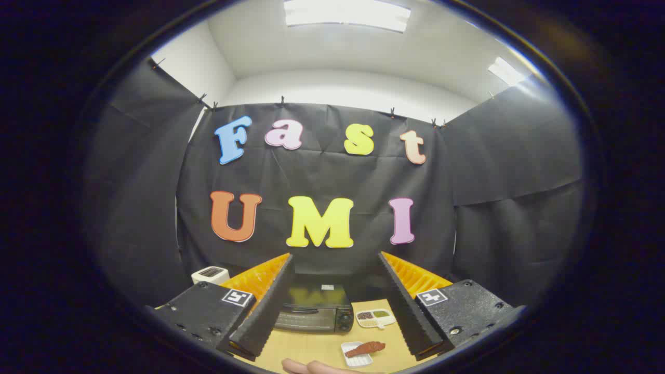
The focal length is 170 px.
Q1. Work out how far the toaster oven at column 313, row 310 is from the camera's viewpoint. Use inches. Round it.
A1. It's 15 in away.

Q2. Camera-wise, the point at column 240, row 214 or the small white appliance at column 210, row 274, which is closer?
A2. The small white appliance at column 210, row 274, by the look of it.

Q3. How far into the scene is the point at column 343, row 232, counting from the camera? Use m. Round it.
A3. The point at column 343, row 232 sits about 0.85 m away.

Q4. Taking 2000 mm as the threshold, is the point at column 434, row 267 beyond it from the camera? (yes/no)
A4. No.

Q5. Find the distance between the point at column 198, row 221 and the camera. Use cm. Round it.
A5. The point at column 198, row 221 sits about 70 cm away.

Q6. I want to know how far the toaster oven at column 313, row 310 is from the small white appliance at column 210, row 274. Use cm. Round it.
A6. It's about 55 cm.

